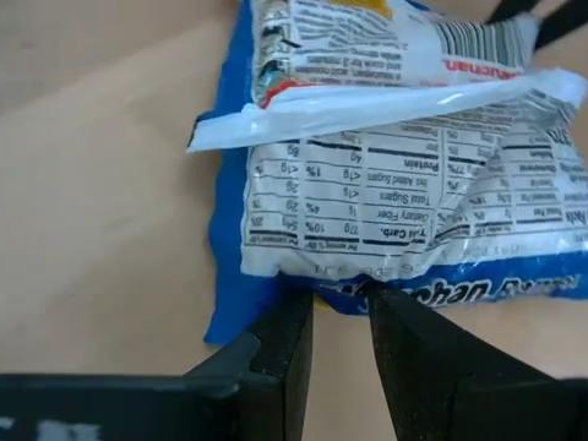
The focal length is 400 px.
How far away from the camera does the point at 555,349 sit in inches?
5.95

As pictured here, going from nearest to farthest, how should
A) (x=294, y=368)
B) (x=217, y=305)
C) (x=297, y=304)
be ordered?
(x=294, y=368), (x=297, y=304), (x=217, y=305)

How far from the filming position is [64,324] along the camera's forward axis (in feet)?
0.315

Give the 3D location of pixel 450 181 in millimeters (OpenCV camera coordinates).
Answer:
(44, -11, 109)

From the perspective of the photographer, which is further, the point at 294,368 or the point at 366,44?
the point at 366,44

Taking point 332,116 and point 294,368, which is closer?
point 294,368

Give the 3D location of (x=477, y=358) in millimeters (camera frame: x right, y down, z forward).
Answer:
(29, 22, 63)

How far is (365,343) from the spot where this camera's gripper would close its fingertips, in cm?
2.5

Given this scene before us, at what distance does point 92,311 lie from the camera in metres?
0.099

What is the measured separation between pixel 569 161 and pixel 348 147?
0.078 meters

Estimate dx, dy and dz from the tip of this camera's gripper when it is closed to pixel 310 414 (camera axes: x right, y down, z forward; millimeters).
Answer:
(-8, 35, 2)

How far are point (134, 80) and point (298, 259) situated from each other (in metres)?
0.071

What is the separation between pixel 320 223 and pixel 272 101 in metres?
0.033

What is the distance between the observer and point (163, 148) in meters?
0.114

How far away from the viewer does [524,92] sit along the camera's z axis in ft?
0.385

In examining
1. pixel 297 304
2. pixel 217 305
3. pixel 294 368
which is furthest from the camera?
pixel 217 305

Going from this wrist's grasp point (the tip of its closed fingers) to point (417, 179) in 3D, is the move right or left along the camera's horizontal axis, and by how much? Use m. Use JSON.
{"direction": "right", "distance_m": 0.020}

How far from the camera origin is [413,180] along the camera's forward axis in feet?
0.349

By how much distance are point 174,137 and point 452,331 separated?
89mm

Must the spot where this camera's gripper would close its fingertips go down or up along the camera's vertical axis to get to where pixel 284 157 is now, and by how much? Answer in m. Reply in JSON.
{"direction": "up", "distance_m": 0.036}

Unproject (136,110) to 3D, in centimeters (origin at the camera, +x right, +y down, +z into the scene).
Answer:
(-4.5, -3.1, 11.4)

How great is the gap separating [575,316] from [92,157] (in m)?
0.187

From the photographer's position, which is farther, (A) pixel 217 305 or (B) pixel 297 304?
(A) pixel 217 305

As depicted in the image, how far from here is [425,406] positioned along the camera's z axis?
0.068 meters

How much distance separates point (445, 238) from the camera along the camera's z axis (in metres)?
0.109

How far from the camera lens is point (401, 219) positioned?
10.5cm

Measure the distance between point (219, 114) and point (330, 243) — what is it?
1.69 inches
